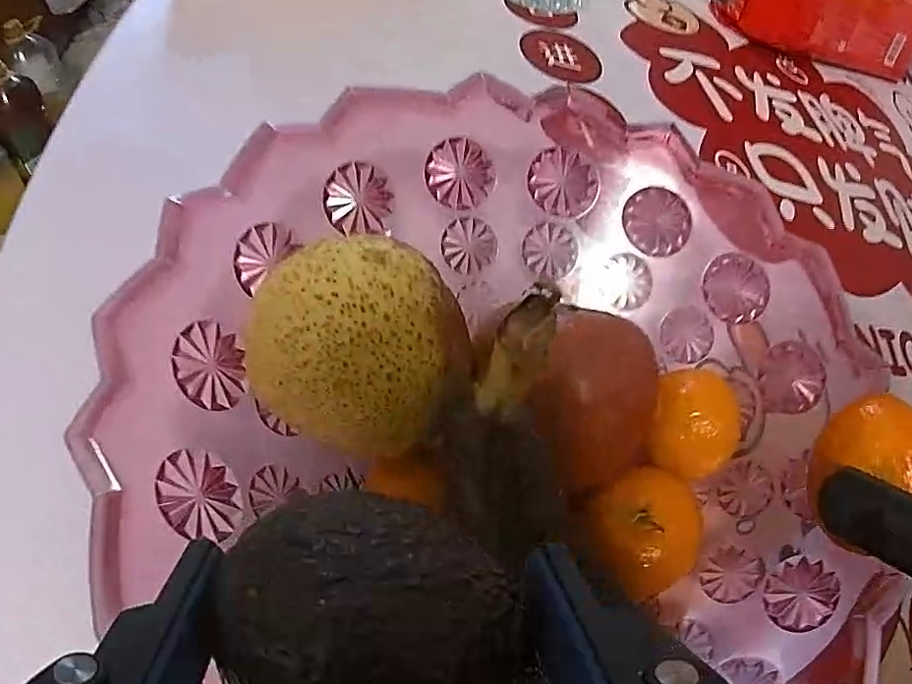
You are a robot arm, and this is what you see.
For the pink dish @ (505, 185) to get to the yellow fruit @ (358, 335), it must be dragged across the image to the left.
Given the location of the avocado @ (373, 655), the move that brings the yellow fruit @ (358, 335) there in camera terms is 3 mm right, 54 mm down and 61 mm back.
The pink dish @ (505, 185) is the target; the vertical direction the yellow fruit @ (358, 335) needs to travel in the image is up.
